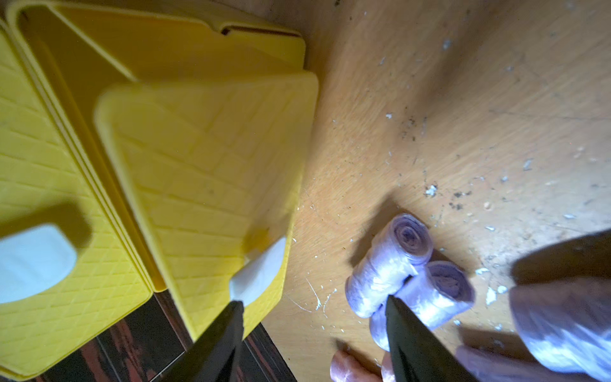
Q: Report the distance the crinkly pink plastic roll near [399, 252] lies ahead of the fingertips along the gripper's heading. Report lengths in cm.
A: 4.9 cm
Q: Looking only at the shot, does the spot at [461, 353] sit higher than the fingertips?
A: No
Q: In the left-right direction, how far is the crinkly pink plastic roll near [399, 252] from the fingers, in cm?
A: Right: 6.0 cm
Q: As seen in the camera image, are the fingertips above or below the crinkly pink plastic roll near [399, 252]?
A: Below
